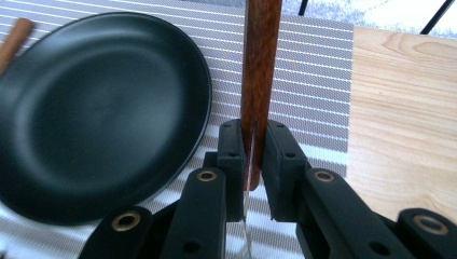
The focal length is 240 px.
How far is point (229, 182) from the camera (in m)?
0.079
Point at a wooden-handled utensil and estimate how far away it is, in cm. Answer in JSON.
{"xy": [260, 59], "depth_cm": 7.6}
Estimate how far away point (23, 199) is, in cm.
18.8
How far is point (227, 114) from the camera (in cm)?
22.8
